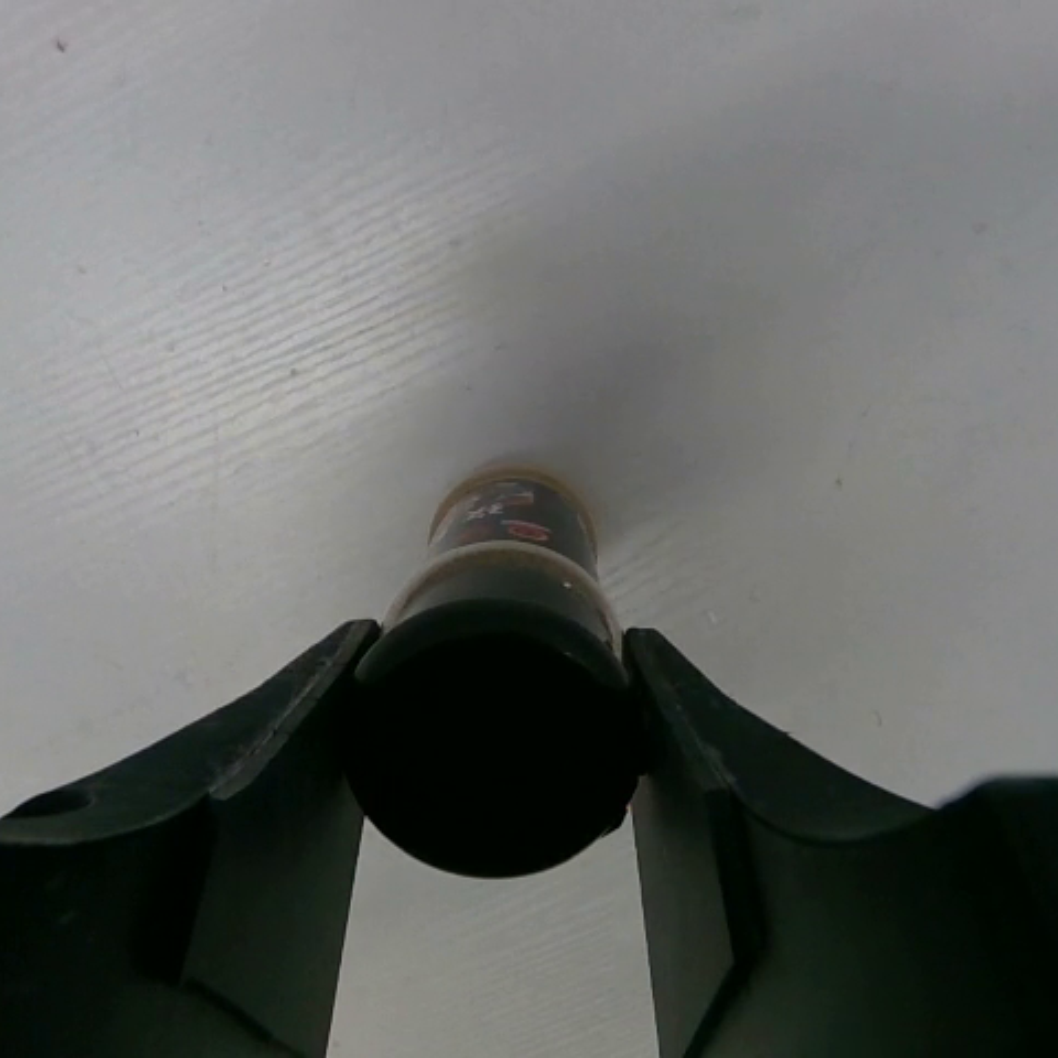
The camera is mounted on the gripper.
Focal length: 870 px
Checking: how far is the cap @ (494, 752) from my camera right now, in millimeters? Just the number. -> 110
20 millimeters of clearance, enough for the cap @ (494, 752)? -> no
